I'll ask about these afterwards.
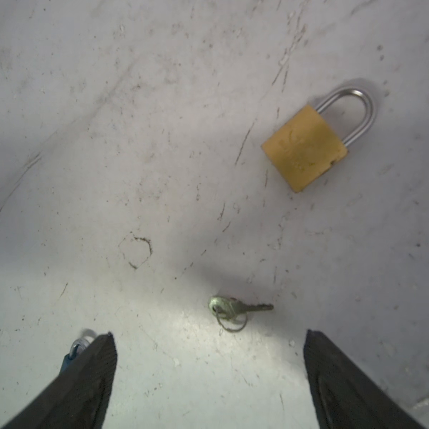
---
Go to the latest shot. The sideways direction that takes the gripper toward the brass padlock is right.
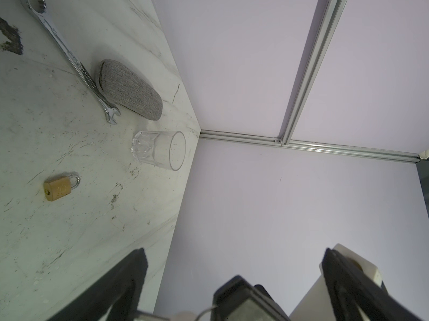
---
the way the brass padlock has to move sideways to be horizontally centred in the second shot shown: right.
